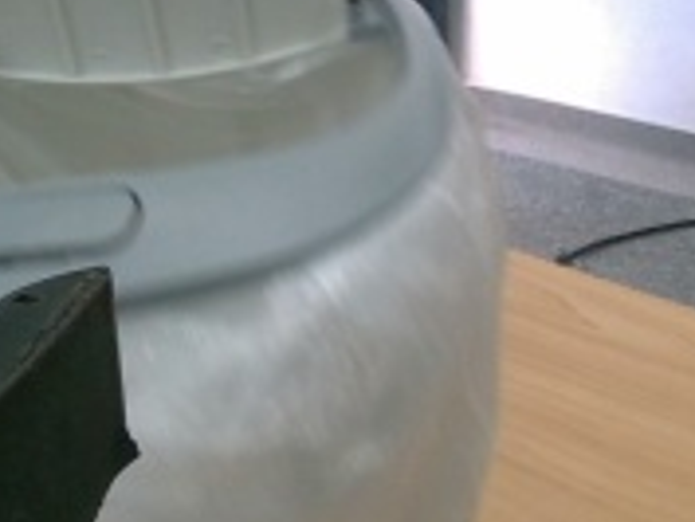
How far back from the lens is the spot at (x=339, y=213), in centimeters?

About 18.7 centimeters.

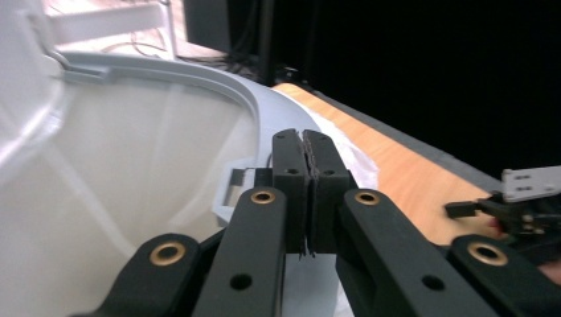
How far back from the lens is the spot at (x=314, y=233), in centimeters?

About 8.8 centimeters.

